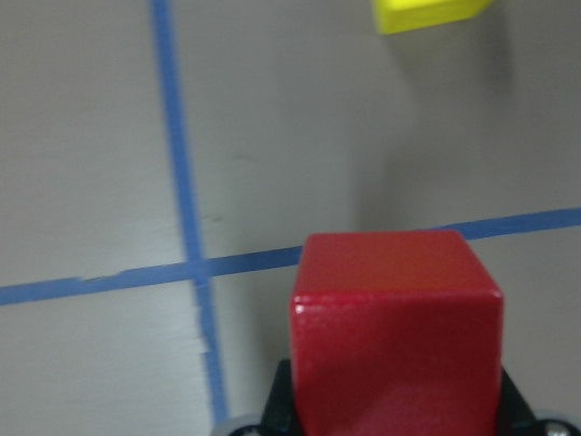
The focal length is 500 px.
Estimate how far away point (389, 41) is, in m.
0.26
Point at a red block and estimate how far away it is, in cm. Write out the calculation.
Position in the image: (396, 314)
Endpoints: (292, 346), (499, 346)
Apparent size = 499 − 292 = 207 px
True size ≈ 4.8 cm
Depth = focal length × true size / apparent size = 500 × 4.8 / 207 = 11.6 cm
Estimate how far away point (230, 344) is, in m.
0.28
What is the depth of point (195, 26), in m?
0.26
